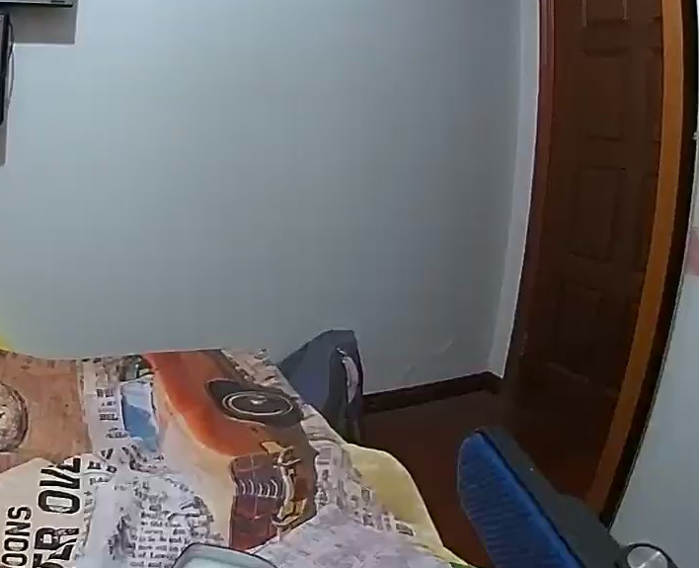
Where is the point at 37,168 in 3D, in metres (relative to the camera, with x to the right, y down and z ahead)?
(-0.778, -0.294, 1.363)

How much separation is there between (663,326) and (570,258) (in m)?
0.954

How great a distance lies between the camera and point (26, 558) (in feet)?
1.425

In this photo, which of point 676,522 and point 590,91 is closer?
point 676,522

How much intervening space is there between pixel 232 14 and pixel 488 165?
3.700 feet

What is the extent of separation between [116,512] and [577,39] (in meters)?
2.158

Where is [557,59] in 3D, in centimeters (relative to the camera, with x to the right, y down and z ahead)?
(82.6, -81.8, 210.8)

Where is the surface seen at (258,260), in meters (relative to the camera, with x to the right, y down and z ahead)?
(-0.269, -0.070, 1.782)

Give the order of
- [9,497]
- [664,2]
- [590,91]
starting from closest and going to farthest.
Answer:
[9,497] → [664,2] → [590,91]

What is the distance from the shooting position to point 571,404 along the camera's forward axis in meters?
2.147

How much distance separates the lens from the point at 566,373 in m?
2.169

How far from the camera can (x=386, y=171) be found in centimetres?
197.0

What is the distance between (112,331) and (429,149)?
1.208 m

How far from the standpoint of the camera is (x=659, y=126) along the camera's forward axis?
5.842 feet

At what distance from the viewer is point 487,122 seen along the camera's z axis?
219.6cm

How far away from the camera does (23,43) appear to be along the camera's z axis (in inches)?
49.93

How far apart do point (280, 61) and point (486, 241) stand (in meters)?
1.084

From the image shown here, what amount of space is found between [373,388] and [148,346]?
86.8 centimetres

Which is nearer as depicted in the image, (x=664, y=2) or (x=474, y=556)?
(x=664, y=2)

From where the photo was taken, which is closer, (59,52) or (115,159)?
(59,52)

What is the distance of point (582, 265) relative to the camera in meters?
2.103

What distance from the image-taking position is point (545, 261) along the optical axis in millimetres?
2250

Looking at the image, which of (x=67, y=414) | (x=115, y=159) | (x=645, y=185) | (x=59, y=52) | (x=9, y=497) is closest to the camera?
(x=9, y=497)
